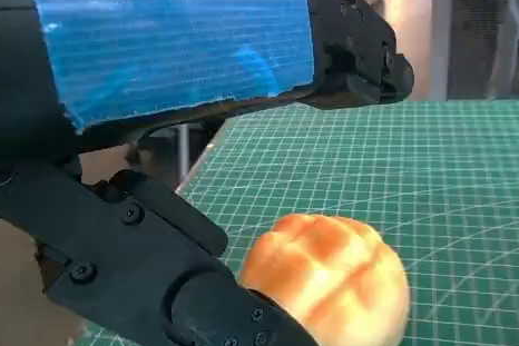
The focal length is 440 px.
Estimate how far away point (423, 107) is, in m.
0.376
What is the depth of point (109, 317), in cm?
7.7
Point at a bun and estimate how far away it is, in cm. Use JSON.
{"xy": [330, 290], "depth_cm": 17.4}
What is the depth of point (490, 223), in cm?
25.4
